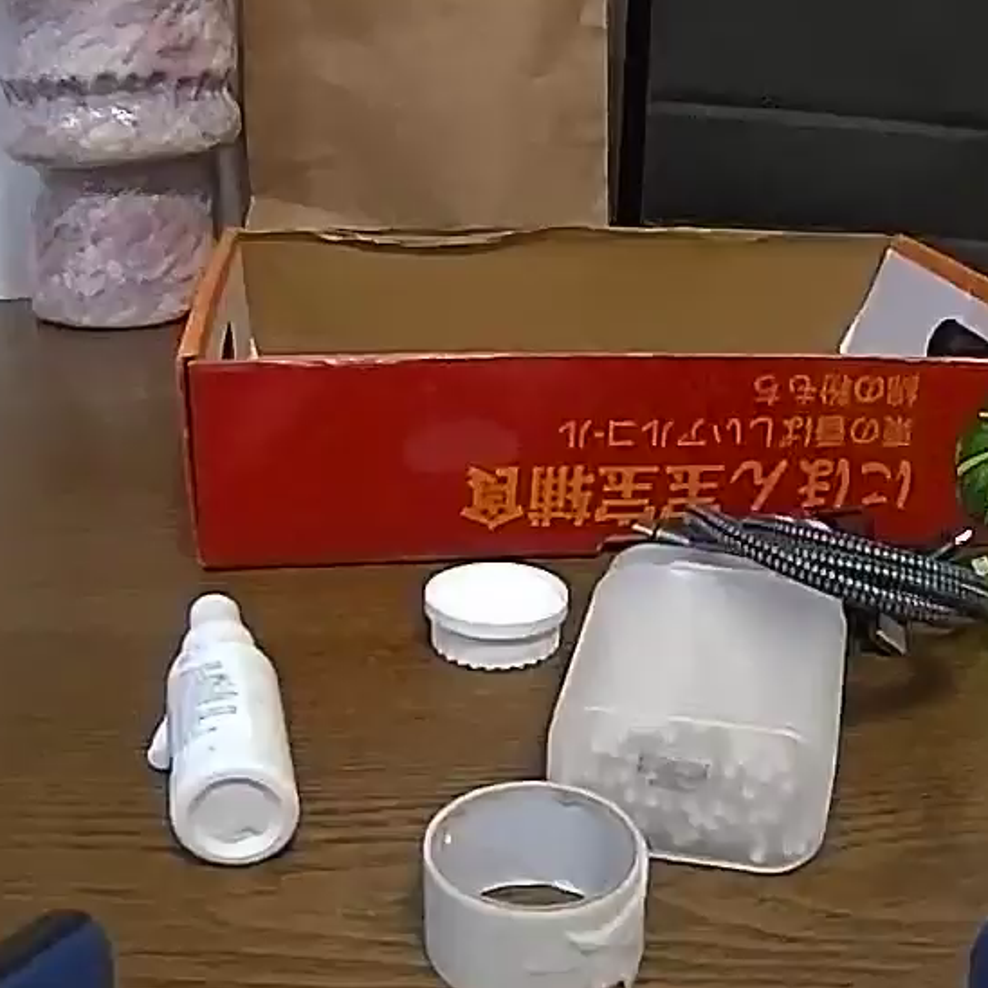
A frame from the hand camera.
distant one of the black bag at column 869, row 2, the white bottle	black bag
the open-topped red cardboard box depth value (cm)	43.0
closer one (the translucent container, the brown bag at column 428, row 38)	translucent container
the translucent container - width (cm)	6.2
